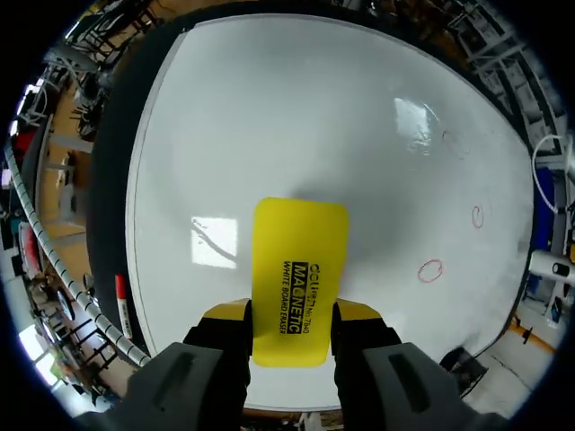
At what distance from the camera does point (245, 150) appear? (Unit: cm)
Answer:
The depth is 15.7 cm.
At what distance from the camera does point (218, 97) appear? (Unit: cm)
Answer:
The depth is 15.1 cm.
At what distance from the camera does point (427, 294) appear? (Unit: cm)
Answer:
The depth is 17.6 cm.
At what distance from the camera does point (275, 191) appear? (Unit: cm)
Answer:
The depth is 16.1 cm.
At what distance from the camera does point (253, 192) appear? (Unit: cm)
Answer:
The depth is 16.1 cm.
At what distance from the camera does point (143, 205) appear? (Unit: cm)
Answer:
The depth is 15.7 cm.
